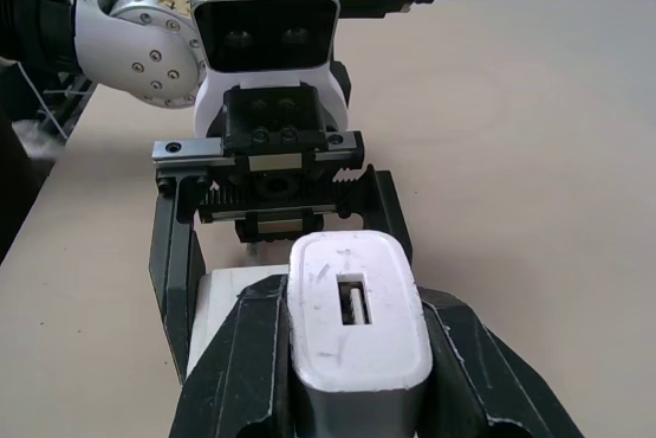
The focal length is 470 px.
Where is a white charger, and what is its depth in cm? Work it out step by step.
Pixel: (359, 341)
Opposite edges: (296, 374), (430, 368)
Size in pixels = sqrt((430 - 296)^2 + (374 - 368)^2) = 134 px
Physical size: about 2.0 cm
Distance = focal length * physical size / size in pixels = 470 * 2.0 / 134 = 7.0 cm
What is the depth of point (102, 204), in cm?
24.9
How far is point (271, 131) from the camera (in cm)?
16.0
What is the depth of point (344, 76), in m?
0.211
